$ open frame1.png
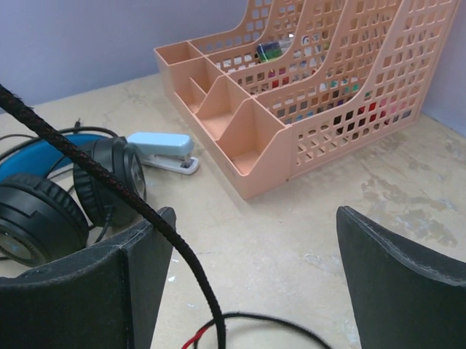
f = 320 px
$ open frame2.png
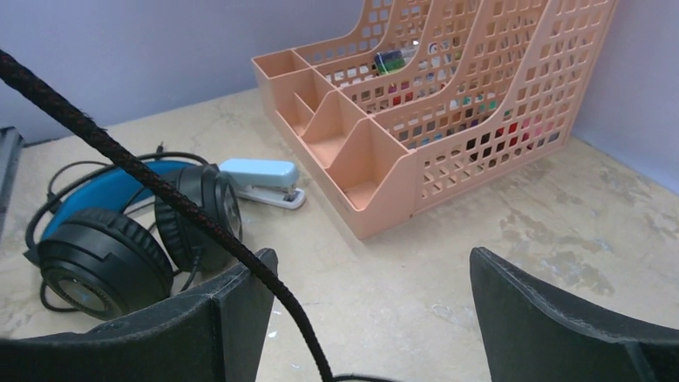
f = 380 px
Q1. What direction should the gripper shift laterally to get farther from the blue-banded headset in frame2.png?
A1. Right

